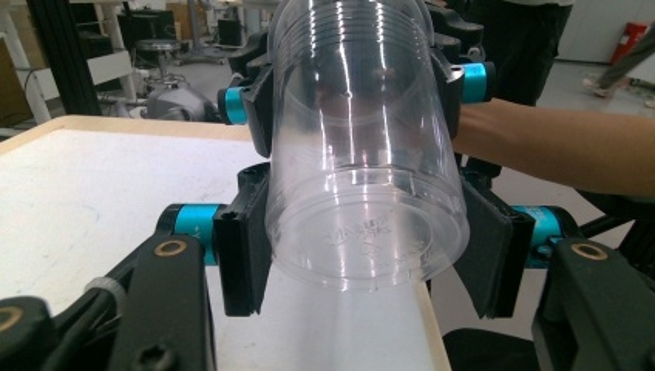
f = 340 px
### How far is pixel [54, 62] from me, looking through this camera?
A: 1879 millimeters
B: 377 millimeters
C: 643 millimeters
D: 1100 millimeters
D

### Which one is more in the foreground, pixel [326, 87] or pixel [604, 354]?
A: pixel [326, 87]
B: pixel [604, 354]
B

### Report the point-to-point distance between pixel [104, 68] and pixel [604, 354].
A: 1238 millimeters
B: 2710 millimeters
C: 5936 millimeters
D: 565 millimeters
B

